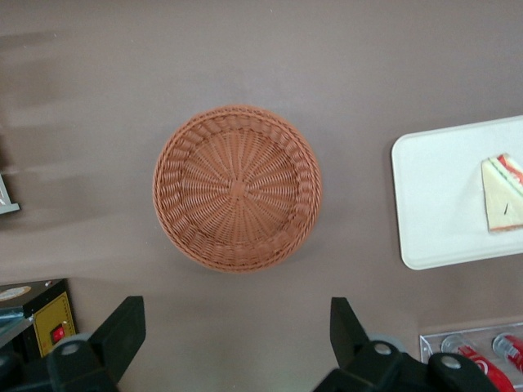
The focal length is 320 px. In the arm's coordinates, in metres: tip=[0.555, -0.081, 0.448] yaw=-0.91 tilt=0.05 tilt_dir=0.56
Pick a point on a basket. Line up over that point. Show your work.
Basket: pixel (237, 187)
Where the gripper would land: (254, 201)
Gap right in the image ≈ -0.032 m
Gap up in the image ≈ 0.026 m
Image right, in the arm's axes = (cos(yaw), sin(yaw)) = (cos(-0.91), sin(-0.91)) = (0.614, -0.790)
Image up, in the arm's axes = (-sin(yaw), cos(yaw)) = (0.790, 0.614)
Move = gap right × image right + gap up × image up = -0.032 × (0.614, -0.790) + 0.026 × (0.790, 0.614) = (0.001, 0.041) m
Goal = tip + move = (0.555, -0.081) + (0.001, 0.041) = (0.556, -0.040) m
Distance to move = √(0.001² + 0.041²) = 0.041 m
Lined up to begin with (within 0.02 m)? 0.041 ≥ 0.02, so no
